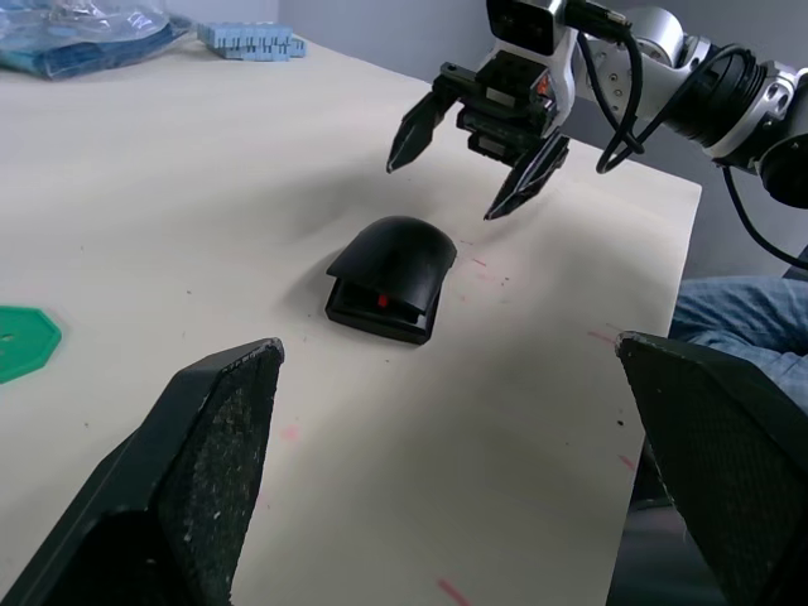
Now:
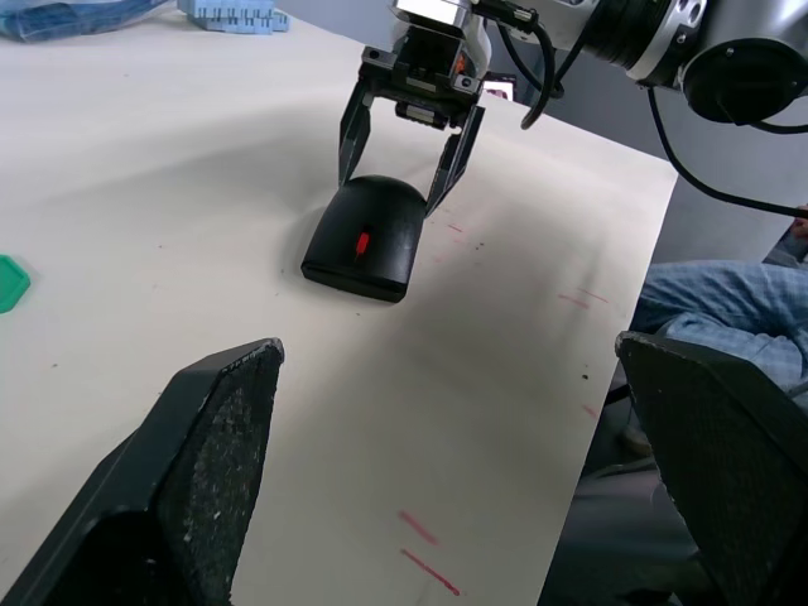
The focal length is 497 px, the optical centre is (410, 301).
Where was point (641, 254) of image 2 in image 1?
[670, 284]
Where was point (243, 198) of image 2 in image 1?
[267, 237]
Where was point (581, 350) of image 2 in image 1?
[614, 393]
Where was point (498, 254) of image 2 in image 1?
[524, 289]
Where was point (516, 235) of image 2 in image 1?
[541, 267]
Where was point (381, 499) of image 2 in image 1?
[420, 567]
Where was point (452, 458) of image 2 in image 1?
[490, 520]
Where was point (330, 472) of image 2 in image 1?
[366, 539]
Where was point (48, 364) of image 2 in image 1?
[79, 424]
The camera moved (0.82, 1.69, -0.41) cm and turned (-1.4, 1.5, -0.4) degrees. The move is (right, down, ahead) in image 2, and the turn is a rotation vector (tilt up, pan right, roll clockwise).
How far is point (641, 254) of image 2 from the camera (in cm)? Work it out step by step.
Same point in image 1: (670, 284)
Lens distortion: small
Corrected for the turn = (670, 284) rotated by (1.4, -1.5, 0.4) degrees = (654, 274)
Parallax in y = 274 − 254 = 20 px
Pixels from centre = 274 − 301 = -27 px
Depth = (focal length × move down − pixels from centre × move ahead) ÷ parallax = (497 × 1.69 − (-27) × (-0.41)) ÷ 20 = (839.93 − 11.07) ÷ 20 = 828.86 ÷ 20 = 41.4 cm
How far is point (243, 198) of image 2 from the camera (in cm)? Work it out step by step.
Same point in image 1: (267, 237)
Lens distortion: small
Corrected for the turn = (267, 237) rotated by (1.4, -1.5, 0.4) degrees = (253, 223)
Parallax in y = 223 − 198 = 25 px
Pixels from centre = 223 − 301 = -78 px
Depth = (focal length × move down − pixels from centre × move ahead) ÷ parallax = (497 × 1.69 − (-78) × (-0.41)) ÷ 25 = (839.93 − 31.98) ÷ 25 = 807.95 ÷ 25 = 32.3 cm
